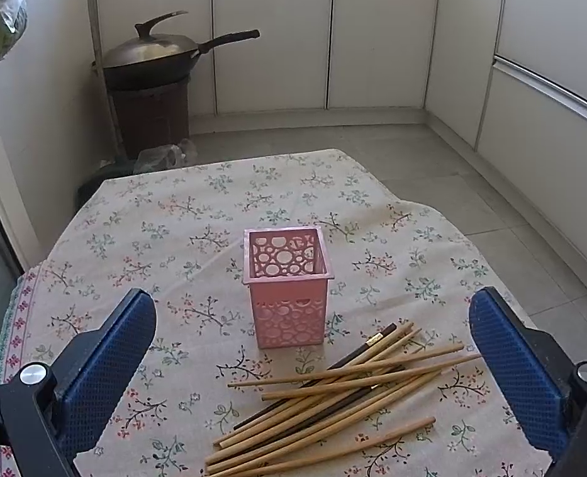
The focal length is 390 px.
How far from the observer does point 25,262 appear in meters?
0.49

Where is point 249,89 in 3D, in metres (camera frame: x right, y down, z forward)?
(-0.159, -0.515, 1.281)

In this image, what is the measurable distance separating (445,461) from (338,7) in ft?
4.23

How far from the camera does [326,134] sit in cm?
138.9

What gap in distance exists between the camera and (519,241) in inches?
36.17

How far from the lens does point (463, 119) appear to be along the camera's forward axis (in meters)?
1.17

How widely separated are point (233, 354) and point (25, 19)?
0.40 meters

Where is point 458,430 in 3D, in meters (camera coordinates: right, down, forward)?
(0.149, 0.185, 0.308)

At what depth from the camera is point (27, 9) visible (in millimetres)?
581

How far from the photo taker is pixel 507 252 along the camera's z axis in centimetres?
88.8

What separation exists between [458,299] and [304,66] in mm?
1076

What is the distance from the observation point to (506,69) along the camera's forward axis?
89.0cm

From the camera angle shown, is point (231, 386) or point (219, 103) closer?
point (231, 386)

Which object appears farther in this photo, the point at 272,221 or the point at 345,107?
the point at 345,107

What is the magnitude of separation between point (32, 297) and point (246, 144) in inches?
39.56

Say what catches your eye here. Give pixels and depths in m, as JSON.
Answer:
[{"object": "empty pink perforated plastic holder", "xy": [288, 287], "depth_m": 0.332}]

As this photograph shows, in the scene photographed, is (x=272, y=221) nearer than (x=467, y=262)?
No

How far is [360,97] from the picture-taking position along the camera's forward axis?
1.37 meters
